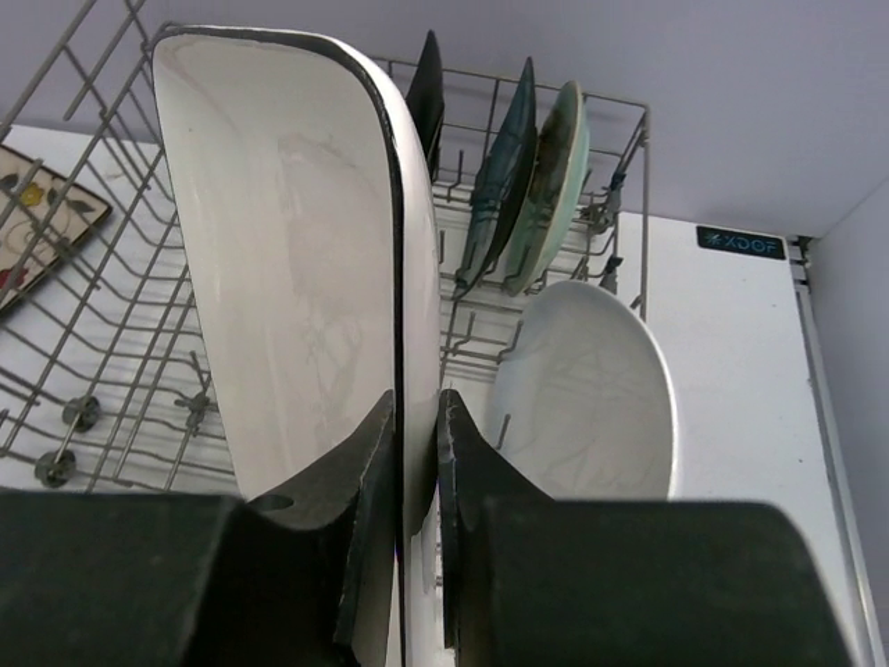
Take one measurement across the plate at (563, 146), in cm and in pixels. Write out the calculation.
True span ≈ 16.6 cm
Edges: (526, 288), (580, 90)
Span in the image = √((580 - 526)² + (288 - 90)²) = 205 px
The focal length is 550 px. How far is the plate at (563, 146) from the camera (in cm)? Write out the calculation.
Depth = focal length × true span / span in the image = 550 × 16.6 / 205 = 44.5 cm
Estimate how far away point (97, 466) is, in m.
0.485
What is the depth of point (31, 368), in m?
0.545
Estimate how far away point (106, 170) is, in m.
0.658
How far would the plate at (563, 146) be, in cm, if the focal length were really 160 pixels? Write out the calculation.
Depth = focal length × true span / span in the image = 160 × 16.6 / 205 = 13.0 cm
